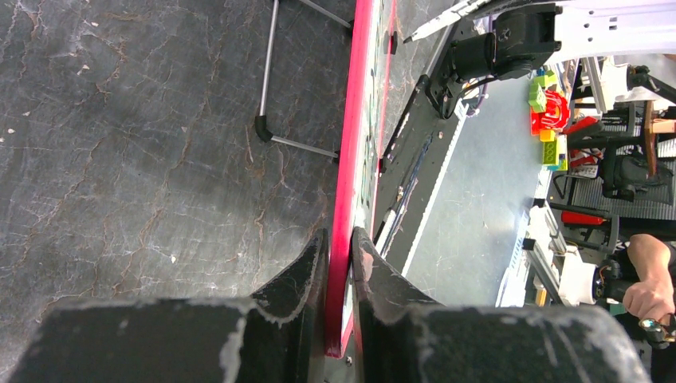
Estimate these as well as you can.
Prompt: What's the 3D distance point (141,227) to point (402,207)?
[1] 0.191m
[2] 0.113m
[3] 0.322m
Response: 3

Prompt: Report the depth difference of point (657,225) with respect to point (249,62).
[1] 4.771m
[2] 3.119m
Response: 2

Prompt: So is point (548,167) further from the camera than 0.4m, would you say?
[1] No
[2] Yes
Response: 2

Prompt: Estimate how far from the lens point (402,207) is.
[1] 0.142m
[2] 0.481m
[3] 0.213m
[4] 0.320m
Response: 2

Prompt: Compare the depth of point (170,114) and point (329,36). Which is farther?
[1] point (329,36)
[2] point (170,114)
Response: 1

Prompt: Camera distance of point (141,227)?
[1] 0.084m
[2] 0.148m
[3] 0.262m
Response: 3

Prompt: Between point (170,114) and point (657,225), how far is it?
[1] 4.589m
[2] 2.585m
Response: 1

